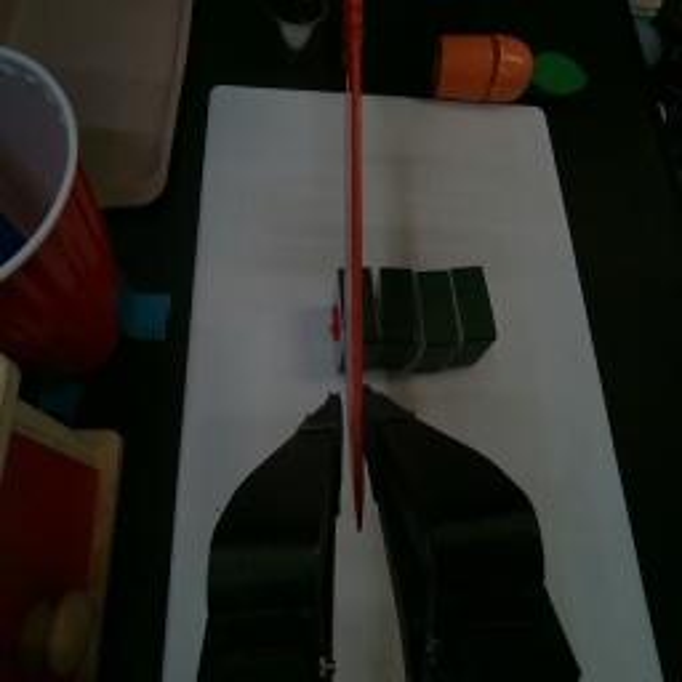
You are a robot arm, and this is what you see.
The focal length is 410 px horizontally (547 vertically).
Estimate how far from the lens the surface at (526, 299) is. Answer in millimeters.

278 millimeters

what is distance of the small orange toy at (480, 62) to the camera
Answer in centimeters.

31.3 centimeters

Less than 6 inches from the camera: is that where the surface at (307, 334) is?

No

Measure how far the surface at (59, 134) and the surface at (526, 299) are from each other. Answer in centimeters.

28.1 centimeters

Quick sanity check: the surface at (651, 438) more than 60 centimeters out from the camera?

No

